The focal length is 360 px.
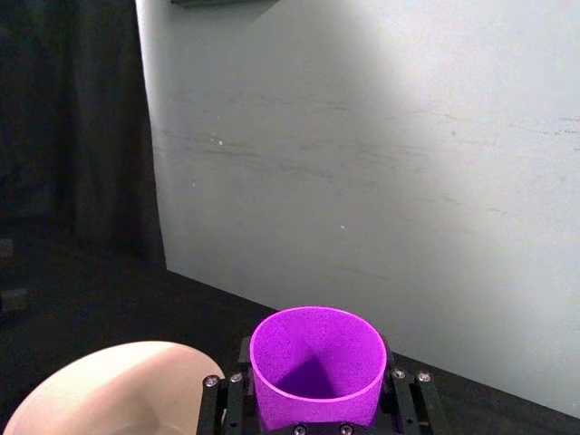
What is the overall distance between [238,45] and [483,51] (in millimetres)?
485

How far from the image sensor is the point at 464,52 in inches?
22.80

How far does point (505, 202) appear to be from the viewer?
0.60 m

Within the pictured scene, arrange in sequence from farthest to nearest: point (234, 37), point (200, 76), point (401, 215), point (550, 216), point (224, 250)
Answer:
point (224, 250)
point (200, 76)
point (234, 37)
point (401, 215)
point (550, 216)

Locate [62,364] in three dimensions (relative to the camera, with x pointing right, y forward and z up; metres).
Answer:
(-0.252, 0.393, -0.163)

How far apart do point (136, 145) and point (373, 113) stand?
0.56 metres

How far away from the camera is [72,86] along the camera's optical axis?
0.79 meters

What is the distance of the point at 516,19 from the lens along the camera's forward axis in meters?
0.54

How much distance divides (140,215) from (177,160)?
170 mm

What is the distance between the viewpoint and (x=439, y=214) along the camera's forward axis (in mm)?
657

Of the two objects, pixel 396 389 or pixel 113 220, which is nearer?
pixel 396 389

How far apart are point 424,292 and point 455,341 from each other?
0.376 feet

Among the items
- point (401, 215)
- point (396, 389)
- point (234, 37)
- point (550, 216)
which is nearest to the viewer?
point (396, 389)

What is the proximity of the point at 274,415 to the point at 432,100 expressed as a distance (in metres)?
0.62

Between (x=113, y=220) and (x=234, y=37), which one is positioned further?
(x=113, y=220)

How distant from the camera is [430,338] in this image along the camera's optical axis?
726mm

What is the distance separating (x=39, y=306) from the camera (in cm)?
48.4

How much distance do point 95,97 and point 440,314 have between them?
88.5 centimetres

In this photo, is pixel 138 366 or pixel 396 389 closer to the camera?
pixel 396 389

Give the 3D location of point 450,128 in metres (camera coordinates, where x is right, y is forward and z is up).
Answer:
(0.279, 0.615, 0.156)

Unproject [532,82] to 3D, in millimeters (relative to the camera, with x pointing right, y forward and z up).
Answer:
(375, 546, 210)

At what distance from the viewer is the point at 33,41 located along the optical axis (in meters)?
0.74

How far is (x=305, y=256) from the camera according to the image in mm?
818
